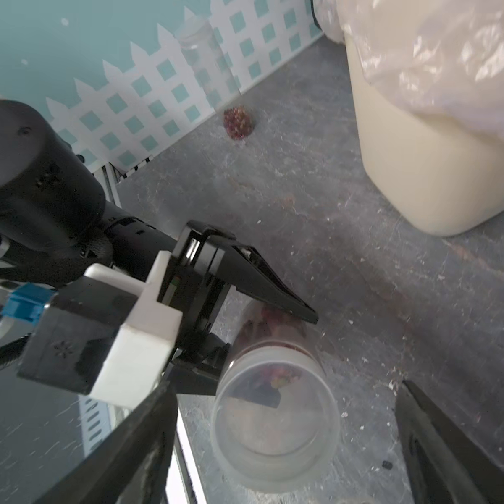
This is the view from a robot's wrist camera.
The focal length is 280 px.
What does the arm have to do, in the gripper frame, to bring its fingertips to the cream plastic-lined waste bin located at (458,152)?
0.134 m right / 0.049 m up / 0.169 m forward.
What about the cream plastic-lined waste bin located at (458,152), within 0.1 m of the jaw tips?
No.
